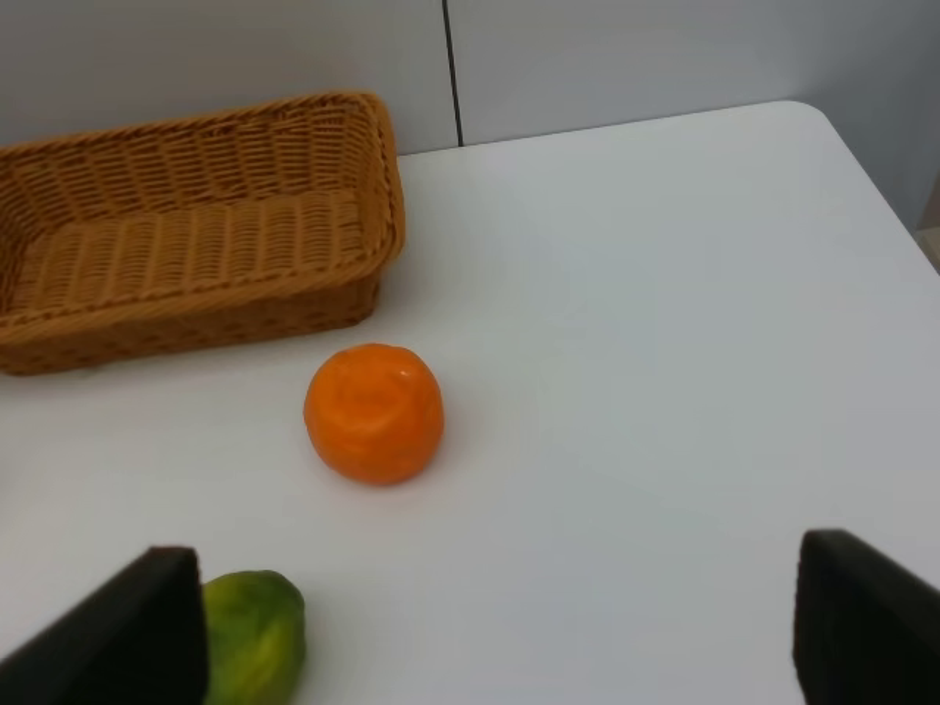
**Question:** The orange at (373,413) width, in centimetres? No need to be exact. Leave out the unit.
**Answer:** 7

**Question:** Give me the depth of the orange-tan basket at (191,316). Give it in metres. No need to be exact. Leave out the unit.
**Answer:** 0.51

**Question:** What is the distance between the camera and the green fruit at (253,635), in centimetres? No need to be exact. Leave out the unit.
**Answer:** 36

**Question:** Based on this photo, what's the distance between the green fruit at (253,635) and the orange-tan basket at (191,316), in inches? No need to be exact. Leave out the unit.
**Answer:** 8

